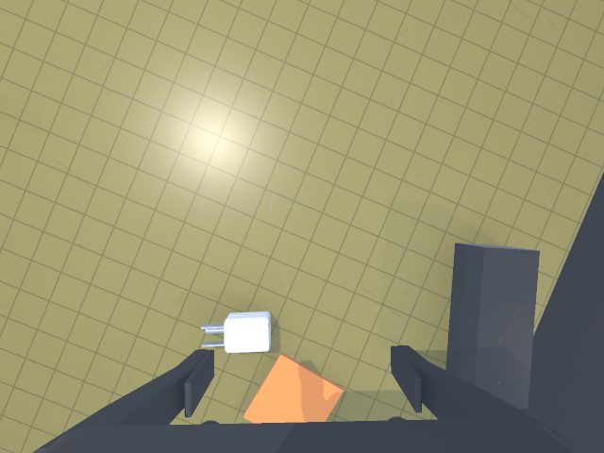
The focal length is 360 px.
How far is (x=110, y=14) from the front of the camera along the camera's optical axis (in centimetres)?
27.1

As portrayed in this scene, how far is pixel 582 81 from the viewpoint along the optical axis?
0.282 meters

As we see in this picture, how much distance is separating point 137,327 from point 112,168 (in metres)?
0.123

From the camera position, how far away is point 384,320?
0.924 feet

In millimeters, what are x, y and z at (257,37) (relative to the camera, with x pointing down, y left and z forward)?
(-143, 34, 274)

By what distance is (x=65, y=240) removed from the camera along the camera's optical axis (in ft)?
0.897

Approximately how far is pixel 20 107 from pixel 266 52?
189 mm

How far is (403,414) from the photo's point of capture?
11.17 inches

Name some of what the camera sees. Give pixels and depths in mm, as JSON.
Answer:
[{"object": "block", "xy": [494, 319], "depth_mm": 240}, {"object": "tile", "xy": [293, 394], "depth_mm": 275}, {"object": "charger", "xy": [243, 332], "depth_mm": 251}]

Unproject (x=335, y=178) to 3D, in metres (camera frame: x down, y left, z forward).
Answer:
(-0.037, -0.026, 0.278)

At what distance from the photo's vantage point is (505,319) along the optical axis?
0.788 ft

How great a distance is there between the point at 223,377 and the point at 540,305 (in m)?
0.255

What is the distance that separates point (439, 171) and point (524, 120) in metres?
0.077

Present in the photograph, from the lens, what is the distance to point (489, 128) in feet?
0.920

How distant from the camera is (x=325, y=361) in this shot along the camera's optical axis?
0.281 meters
